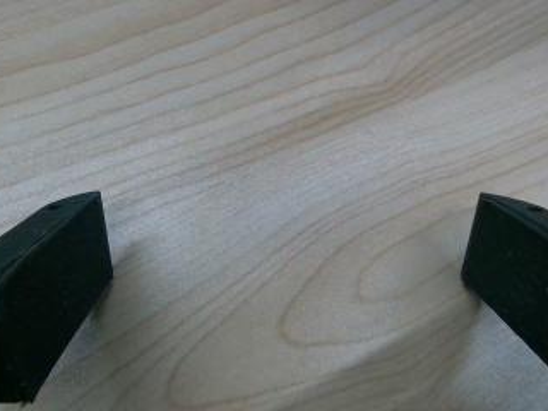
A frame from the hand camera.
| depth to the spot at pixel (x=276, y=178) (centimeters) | 10.8 |
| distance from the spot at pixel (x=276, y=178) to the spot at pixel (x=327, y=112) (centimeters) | 2.9 |
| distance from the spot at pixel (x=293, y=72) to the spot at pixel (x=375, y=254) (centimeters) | 6.6 |
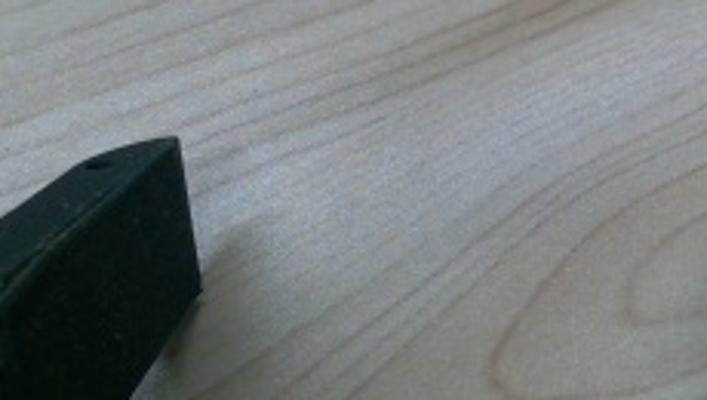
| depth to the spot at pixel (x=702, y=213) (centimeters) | 9.5 |
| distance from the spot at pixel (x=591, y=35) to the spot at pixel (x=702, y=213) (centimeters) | 3.5 |
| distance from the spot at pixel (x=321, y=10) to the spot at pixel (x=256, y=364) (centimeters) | 6.0 |
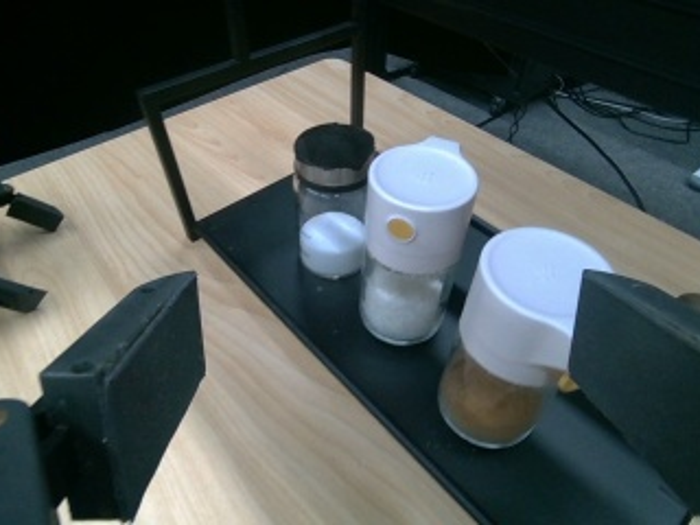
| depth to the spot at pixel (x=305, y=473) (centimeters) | 28.8 |
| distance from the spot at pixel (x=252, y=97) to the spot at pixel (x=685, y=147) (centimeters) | 167.9 |
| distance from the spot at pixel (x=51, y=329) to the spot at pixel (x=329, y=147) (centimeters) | 25.3 |
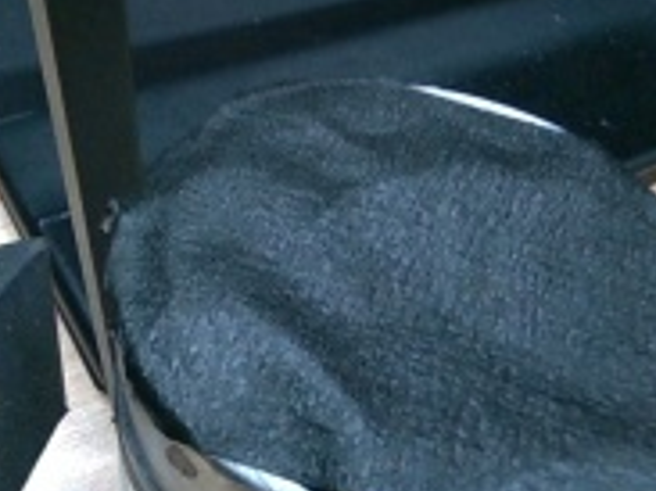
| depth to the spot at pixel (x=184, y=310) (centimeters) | 5.8 |
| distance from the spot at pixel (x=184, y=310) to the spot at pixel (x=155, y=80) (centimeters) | 20.1 |
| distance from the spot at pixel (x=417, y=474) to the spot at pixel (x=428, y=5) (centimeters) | 27.3 |
